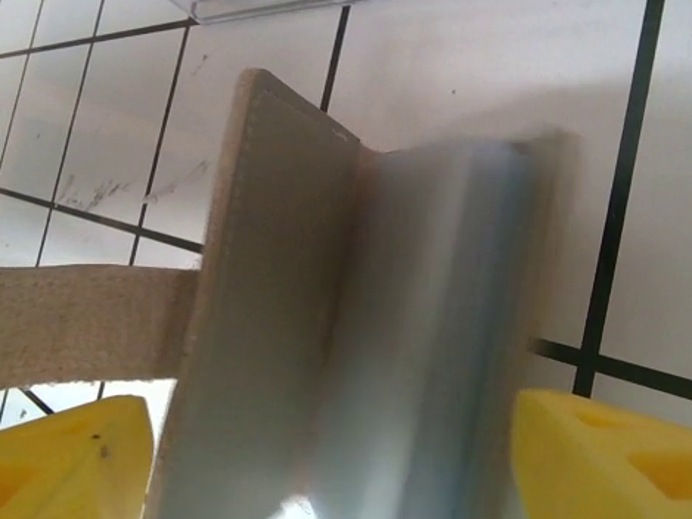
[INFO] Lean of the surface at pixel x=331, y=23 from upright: 90°
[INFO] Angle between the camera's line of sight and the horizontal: 50°
